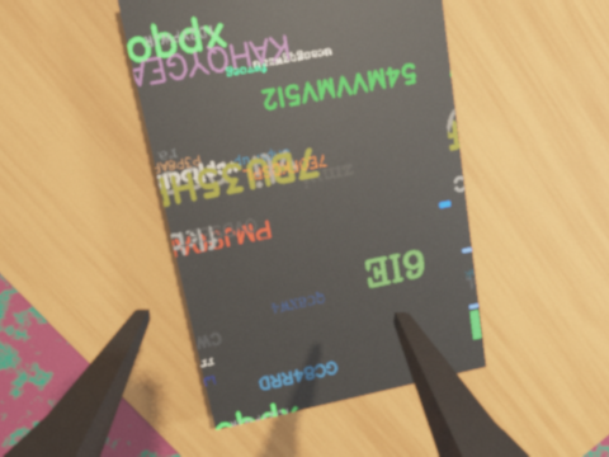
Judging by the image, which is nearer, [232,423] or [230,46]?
[230,46]

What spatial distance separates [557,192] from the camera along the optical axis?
23.7 cm

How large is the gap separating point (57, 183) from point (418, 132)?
16.5 centimetres

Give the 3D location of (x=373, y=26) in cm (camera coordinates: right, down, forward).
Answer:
(3.0, -8.8, 19.5)

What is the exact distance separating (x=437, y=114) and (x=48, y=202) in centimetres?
18.1

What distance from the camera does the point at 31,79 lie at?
0.187 metres

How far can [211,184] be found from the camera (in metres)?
0.193

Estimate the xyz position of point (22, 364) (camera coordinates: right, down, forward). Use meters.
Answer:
(-0.135, 0.065, 0.203)

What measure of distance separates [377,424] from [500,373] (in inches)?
2.82

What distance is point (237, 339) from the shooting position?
0.672ft

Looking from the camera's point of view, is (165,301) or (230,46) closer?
(230,46)

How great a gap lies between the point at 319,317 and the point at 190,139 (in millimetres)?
100

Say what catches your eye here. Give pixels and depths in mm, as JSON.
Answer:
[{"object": "book", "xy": [308, 192], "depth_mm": 201}]

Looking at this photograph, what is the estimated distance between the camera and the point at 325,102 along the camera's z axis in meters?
0.196

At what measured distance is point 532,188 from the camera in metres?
0.234

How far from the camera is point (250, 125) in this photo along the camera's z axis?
192mm

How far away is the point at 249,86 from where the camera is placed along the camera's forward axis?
19.0 cm
